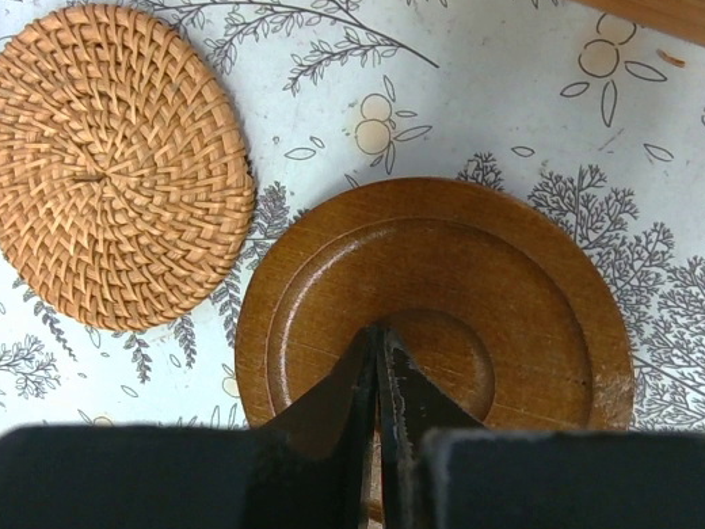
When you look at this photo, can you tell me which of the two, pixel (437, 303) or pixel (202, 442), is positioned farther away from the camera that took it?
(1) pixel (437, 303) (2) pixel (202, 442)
1
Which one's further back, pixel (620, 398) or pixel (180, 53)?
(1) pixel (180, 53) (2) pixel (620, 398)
1
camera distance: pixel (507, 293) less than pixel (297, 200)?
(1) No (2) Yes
2
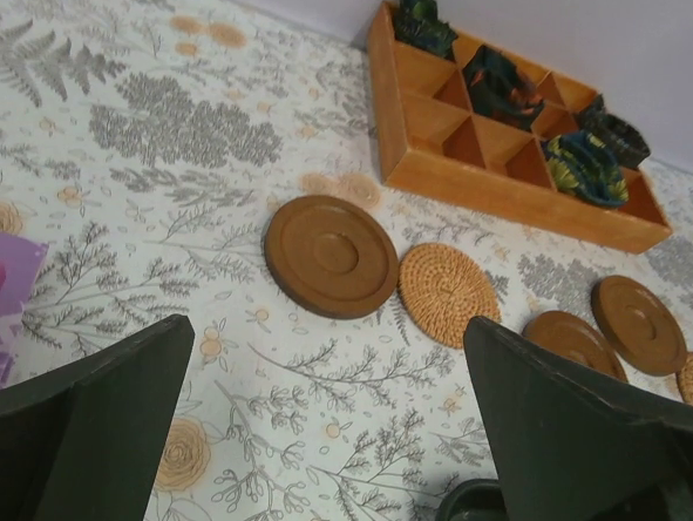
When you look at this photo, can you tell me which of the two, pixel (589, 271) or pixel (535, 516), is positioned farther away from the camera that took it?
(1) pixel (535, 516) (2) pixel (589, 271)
2
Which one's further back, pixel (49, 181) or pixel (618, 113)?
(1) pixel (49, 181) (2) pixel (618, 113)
2
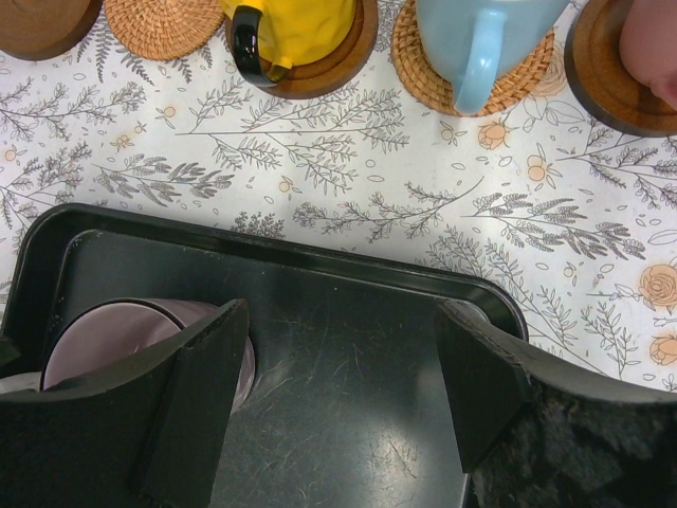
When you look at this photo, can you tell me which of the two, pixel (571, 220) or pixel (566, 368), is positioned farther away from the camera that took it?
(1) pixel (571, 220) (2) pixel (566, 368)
1
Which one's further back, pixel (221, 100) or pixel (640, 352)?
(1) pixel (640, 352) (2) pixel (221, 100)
2
